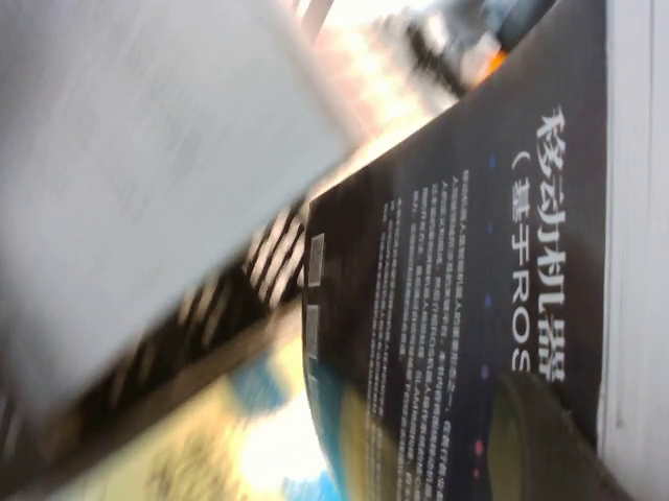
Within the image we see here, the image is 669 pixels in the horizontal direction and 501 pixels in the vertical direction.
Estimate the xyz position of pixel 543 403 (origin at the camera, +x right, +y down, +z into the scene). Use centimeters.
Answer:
(3.2, 2.2, 9.6)

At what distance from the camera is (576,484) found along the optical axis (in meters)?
0.075

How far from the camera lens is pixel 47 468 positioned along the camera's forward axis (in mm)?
312

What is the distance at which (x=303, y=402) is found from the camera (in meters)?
0.406

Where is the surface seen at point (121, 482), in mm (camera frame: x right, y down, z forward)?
(-101, 109, 308)

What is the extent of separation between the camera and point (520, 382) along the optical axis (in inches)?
4.09

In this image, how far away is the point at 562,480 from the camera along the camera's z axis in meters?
0.076

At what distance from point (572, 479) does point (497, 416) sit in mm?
35

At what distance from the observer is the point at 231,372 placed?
15.43 inches

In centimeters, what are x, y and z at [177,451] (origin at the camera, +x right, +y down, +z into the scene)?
(-8.0, 10.1, 33.3)

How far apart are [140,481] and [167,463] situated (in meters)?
0.017

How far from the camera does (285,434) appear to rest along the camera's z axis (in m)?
0.385

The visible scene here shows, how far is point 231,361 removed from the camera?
1.311 ft

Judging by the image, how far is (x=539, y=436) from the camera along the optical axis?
86mm
